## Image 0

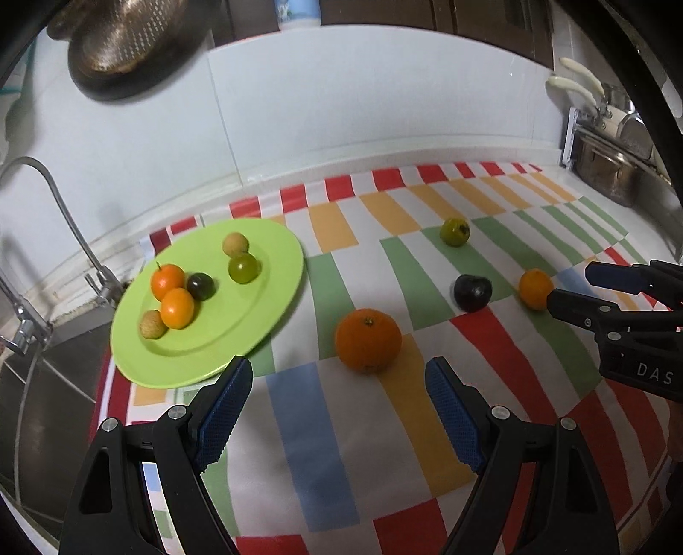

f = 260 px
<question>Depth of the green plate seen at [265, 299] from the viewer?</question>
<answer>8.1 inches</answer>
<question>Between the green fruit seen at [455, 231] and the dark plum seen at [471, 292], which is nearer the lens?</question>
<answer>the dark plum</answer>
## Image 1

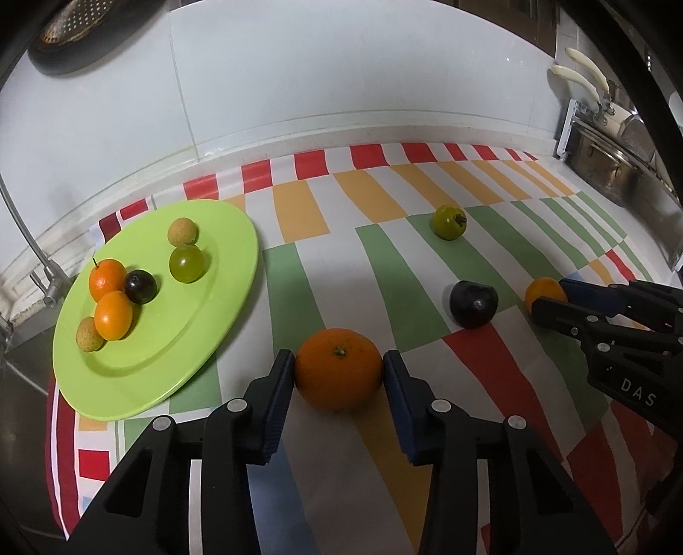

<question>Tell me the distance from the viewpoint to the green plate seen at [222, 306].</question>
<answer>5.8 inches</answer>
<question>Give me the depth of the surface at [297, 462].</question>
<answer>4.1 inches</answer>
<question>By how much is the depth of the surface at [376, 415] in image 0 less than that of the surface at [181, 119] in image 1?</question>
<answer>2.7 inches</answer>
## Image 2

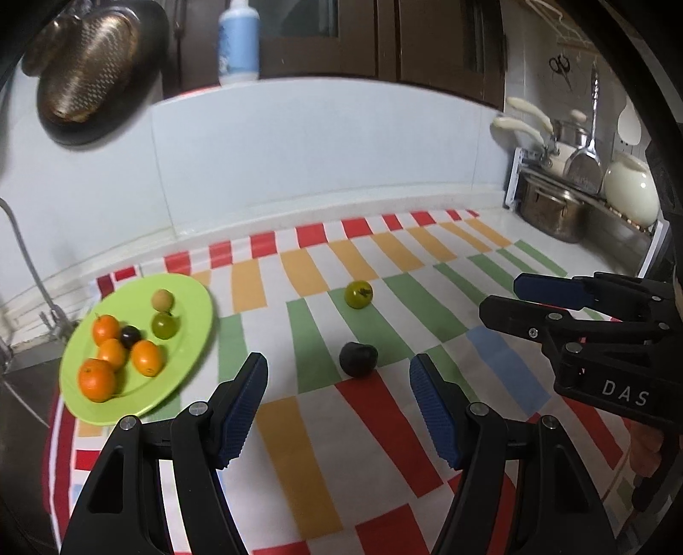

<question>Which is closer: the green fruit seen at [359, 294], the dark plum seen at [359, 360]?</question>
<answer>the dark plum</answer>
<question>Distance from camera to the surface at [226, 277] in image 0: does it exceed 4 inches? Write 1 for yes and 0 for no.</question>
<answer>1</answer>
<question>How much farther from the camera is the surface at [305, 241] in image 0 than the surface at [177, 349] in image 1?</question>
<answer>5.7 inches</answer>
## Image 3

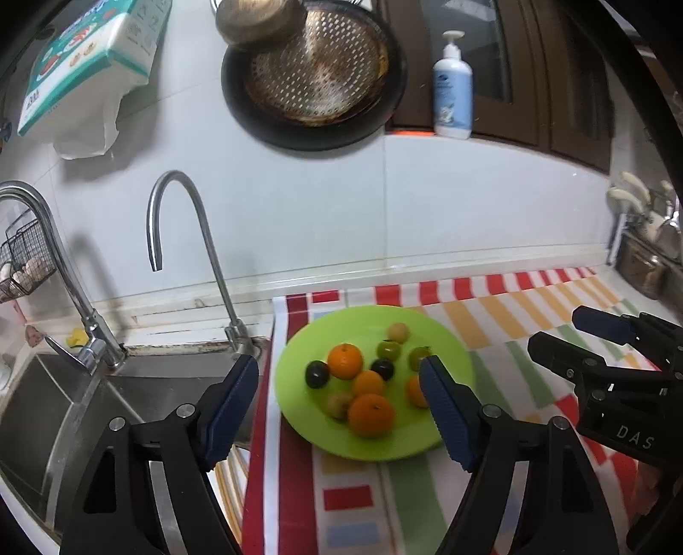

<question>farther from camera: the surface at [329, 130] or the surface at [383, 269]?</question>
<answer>the surface at [383, 269]</answer>
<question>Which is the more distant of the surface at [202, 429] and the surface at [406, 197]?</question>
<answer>the surface at [406, 197]</answer>
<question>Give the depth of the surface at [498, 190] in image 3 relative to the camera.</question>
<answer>13.9 inches</answer>
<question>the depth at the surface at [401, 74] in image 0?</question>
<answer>10.7 inches</answer>
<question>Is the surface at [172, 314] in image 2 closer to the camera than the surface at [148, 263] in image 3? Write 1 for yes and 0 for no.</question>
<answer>1</answer>
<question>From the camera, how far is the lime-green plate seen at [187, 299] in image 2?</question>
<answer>10.4 inches</answer>
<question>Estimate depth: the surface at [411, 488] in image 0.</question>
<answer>4.2 inches</answer>
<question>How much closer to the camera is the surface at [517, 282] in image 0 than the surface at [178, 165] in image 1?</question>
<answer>1.9 inches</answer>
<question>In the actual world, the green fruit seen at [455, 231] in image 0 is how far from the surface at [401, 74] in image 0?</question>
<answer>10.1 inches</answer>
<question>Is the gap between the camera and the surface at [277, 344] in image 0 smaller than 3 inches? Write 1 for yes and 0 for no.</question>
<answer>0</answer>
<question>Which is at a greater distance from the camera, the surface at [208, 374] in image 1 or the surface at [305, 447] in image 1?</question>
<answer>the surface at [208, 374] in image 1</answer>
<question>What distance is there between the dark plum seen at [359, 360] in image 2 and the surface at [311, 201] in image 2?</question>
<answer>11.1 inches</answer>
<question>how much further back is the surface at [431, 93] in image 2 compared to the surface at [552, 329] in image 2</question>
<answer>10.3 inches</answer>
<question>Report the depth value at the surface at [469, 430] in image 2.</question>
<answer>2.6 inches</answer>
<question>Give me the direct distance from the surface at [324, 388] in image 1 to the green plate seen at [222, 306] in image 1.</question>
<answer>3.3 inches</answer>
